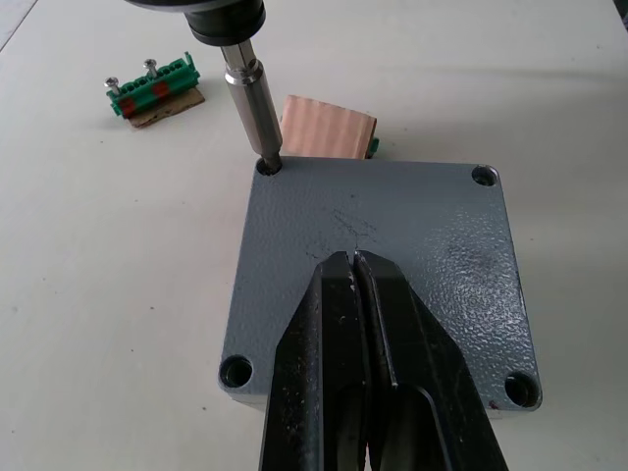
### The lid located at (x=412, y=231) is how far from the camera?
10.9 cm, roughly.

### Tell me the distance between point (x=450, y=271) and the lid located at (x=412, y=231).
Approximately 1.5 cm.

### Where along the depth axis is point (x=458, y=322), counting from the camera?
Point (x=458, y=322) sits about 9.7 cm away.

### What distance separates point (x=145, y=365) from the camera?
The camera is 14.8 cm from point (x=145, y=365).

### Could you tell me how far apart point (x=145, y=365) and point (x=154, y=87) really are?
It's about 14.1 cm.

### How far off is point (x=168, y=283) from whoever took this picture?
Around 16.4 cm.

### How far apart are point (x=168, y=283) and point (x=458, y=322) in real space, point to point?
roughly 11.9 cm

